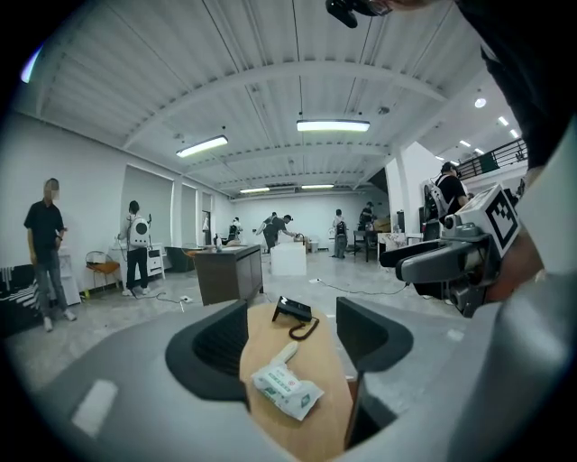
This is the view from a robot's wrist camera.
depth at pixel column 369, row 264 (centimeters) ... 306.4
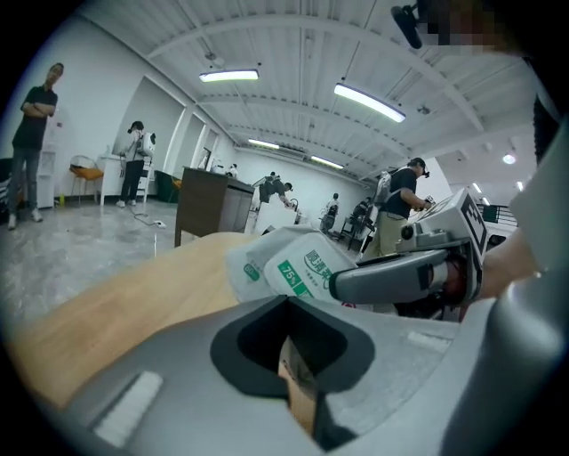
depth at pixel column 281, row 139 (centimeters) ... 397.4
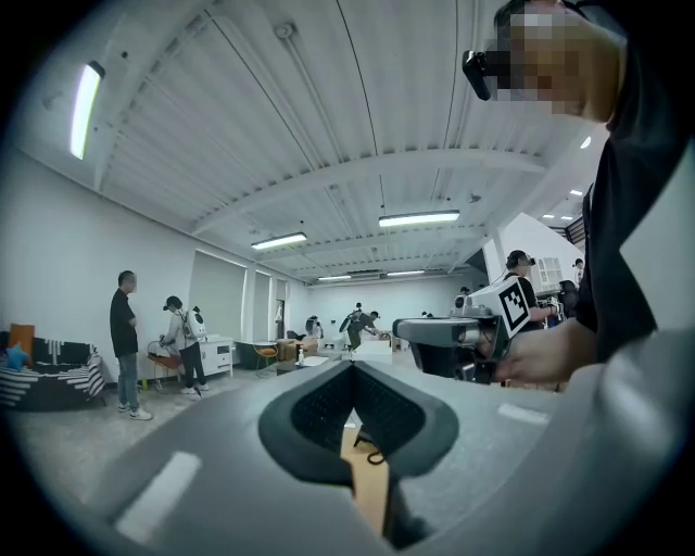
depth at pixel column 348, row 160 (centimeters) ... 154.9
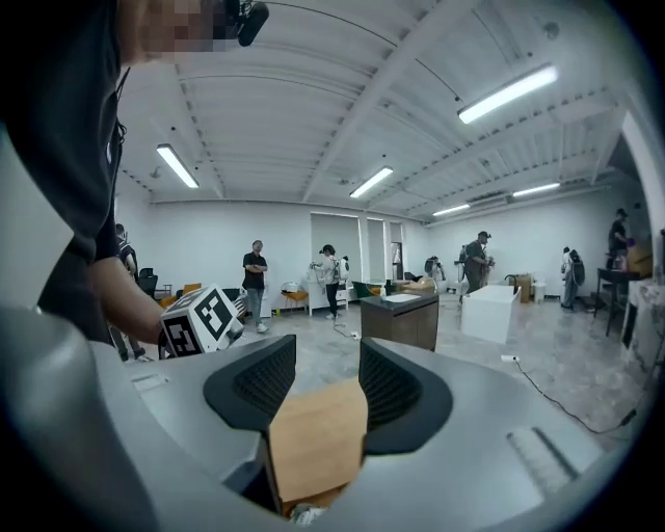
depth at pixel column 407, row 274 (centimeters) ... 458.8
